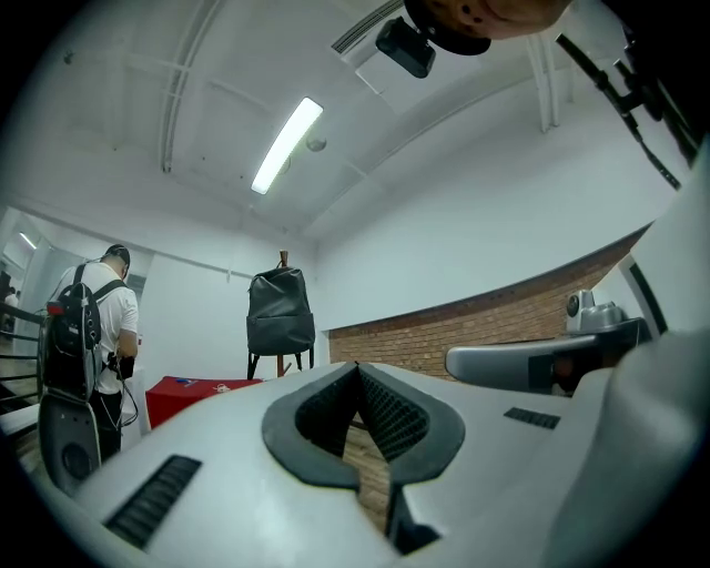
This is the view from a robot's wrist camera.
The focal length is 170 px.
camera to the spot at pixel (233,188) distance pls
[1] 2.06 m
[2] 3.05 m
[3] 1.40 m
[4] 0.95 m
[1] 2.06 m
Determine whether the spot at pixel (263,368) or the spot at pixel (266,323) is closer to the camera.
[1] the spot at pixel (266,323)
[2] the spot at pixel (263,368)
[1] the spot at pixel (266,323)
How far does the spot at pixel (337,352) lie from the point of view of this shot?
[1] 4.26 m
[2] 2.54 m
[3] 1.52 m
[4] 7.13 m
[2] 2.54 m
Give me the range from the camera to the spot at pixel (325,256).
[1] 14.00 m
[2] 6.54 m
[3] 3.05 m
[3] 3.05 m
